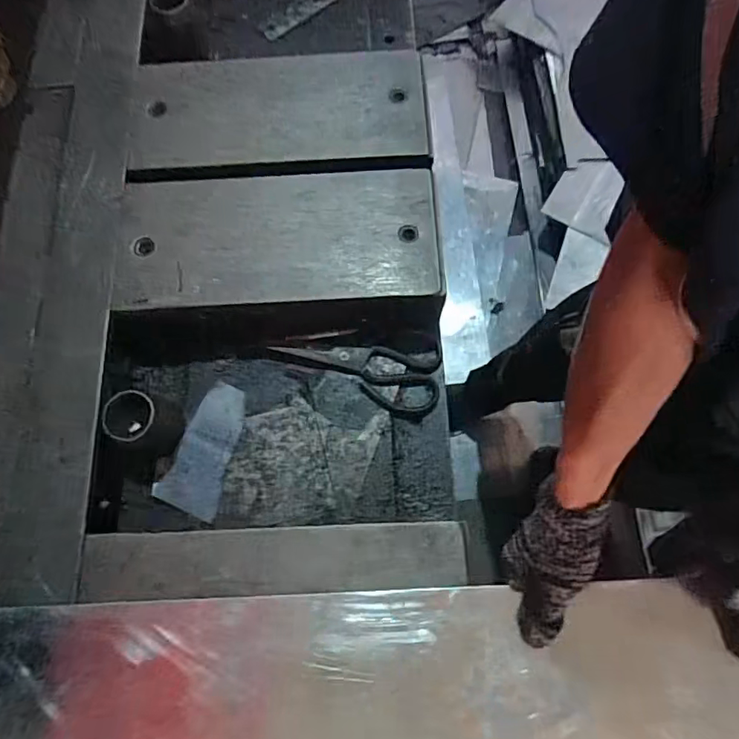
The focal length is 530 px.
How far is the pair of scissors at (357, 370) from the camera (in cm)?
63.2
